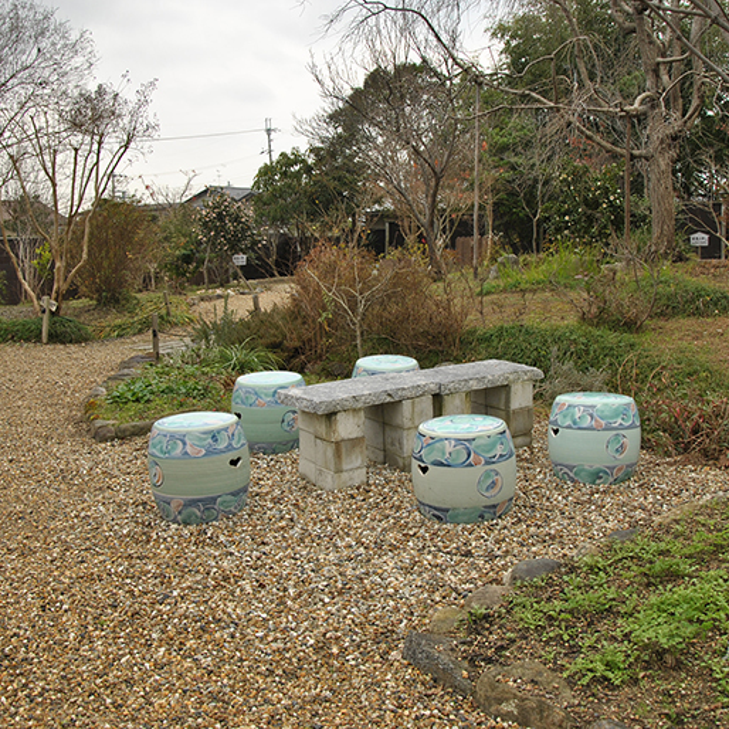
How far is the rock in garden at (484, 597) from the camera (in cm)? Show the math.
Edge pixels: (464, 608), (510, 589)
True size ~ 17.7 cm
Apparent size = sqrt((510 - 464)**2 + (608 - 589)**2) = 50 px
Focal length ~ 760 px
Distance from the camera = focal length * true size / apparent size = 760 * 17.7 / 50 = 269.0 cm
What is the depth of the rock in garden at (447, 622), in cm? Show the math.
Edge pixels: (457, 606), (432, 633)
True size ~ 12.7 cm
Apparent size = sqrt((457 - 432)**2 + (633 - 606)**2) = 37 px
Distance from the camera = focal length * true size / apparent size = 760 * 12.7 / 37 = 260.9 cm
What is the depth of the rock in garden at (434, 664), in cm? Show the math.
Edge pixels: (405, 641), (472, 686)
True size ~ 25.6 cm
Apparent size = sqrt((472 - 405)**2 + (686 - 641)**2) = 81 px
Distance from the camera = focal length * true size / apparent size = 760 * 25.6 / 81 = 240.2 cm
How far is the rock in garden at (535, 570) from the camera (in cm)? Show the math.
Edge pixels: (504, 578), (560, 563)
True size ~ 21.7 cm
Apparent size = sqrt((560 - 504)**2 + (578 - 563)**2) = 58 px
Distance from the camera = focal length * true size / apparent size = 760 * 21.7 / 58 = 284.3 cm
